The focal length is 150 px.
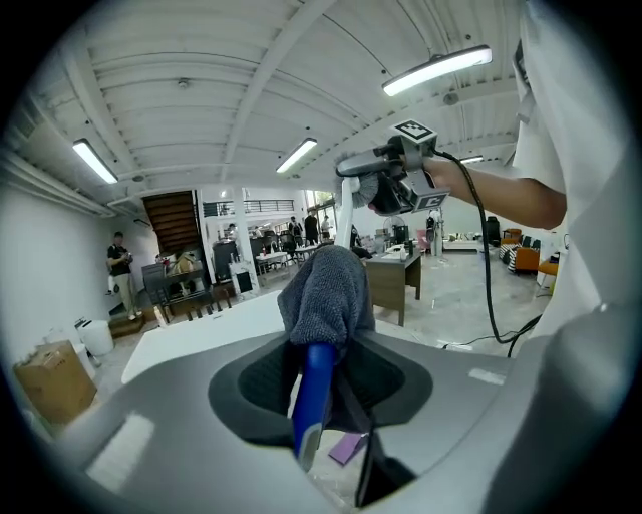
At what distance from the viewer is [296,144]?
2.473 metres

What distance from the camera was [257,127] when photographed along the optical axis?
70.47 inches

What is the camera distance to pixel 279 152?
8.651 feet

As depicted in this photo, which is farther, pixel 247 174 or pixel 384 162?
pixel 247 174

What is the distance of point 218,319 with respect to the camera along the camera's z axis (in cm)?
113.7

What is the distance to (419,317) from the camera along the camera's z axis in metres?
1.627

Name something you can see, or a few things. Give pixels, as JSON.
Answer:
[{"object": "grey cloth", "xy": [326, 292]}]

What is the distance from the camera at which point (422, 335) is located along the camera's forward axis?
4.357 ft

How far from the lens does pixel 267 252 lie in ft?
12.597

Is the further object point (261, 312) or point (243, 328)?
point (261, 312)

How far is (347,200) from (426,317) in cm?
206.2

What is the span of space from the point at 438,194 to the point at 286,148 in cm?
322.8

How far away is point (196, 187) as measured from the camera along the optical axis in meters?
2.571

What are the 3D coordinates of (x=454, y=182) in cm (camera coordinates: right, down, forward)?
(19.2, -10.7, 16.2)

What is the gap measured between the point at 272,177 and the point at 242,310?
11.647ft

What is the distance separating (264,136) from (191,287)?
3390mm

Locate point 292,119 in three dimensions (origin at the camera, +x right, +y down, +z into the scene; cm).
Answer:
(-42.9, -203.6, 178.6)

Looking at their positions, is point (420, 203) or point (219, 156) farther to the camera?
point (219, 156)
